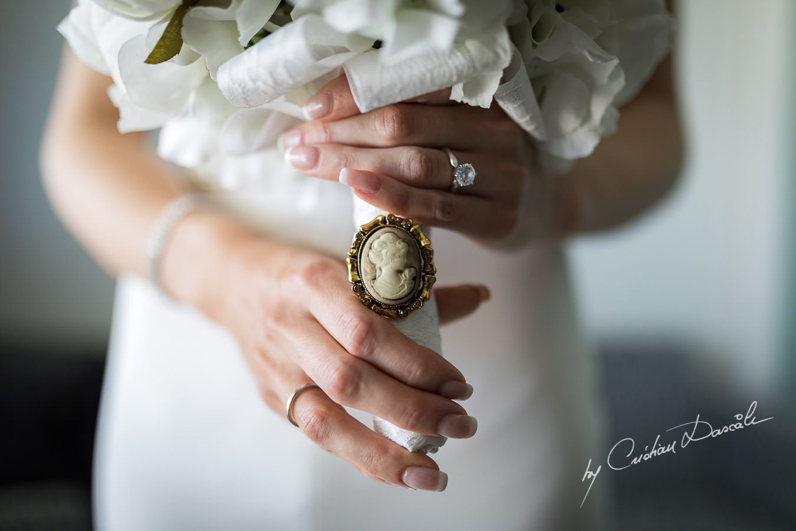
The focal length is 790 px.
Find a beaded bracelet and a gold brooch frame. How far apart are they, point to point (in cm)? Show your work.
Beaded bracelet: at (167, 229), depth ≈ 46.9 cm
Gold brooch frame: at (423, 271), depth ≈ 28.7 cm
Difference across the image ≈ 14.7 cm
Depth difference = 46.9 − 28.7 = 18.2 cm
Total distance = √(difference across the image² + depth difference²) = √(14.7² + 18.2²) = 23.4 cm
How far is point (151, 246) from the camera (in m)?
0.471
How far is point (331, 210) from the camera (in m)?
0.499
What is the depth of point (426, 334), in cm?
29.8
